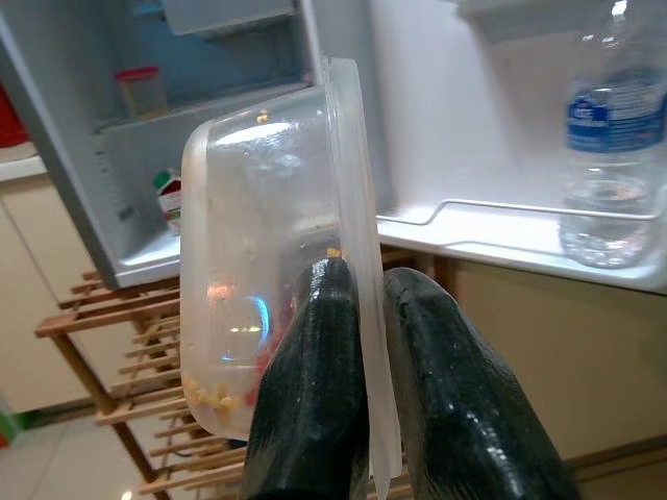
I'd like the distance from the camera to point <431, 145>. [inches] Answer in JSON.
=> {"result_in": 18.0}
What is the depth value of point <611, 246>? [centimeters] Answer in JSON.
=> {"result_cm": 33.9}
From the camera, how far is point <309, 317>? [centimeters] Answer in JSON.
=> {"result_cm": 7.0}
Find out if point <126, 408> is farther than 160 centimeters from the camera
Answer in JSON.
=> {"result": false}
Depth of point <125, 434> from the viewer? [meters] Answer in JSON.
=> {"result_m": 0.738}
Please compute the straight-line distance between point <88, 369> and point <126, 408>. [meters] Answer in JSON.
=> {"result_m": 0.098}
